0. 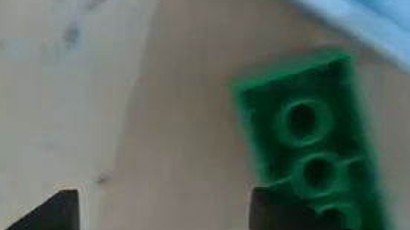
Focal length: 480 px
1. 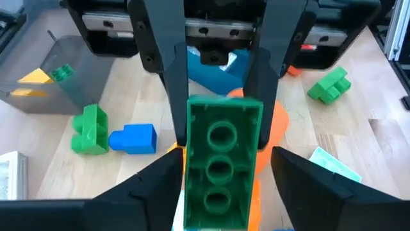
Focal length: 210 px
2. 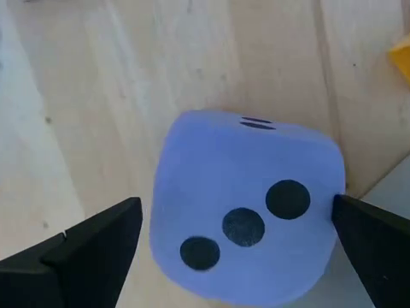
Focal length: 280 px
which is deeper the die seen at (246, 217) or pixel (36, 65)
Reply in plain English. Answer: My answer is pixel (36, 65).
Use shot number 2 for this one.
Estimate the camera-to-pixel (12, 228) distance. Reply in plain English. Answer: Maybe 22.5 centimeters.
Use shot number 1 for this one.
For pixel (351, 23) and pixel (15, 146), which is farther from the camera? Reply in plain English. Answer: That's pixel (15, 146).
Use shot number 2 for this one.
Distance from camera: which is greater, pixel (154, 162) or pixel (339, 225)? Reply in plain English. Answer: It would be pixel (154, 162).
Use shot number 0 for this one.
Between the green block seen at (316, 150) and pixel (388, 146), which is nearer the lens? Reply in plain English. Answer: the green block seen at (316, 150)
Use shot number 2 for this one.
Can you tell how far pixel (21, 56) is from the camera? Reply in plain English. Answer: About 19.0 centimeters.
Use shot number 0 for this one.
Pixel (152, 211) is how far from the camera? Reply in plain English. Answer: About 16.5 centimeters from the camera.
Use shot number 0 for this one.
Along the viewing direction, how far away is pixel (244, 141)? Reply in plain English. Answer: The camera is 16.2 centimeters from pixel (244, 141).
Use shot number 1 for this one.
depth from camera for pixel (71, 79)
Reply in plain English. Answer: Pixel (71, 79) sits about 25.6 centimeters away.
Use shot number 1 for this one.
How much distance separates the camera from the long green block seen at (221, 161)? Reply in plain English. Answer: Close to 9.9 centimeters.
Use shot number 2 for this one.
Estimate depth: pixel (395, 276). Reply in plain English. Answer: That's 7.4 centimeters.
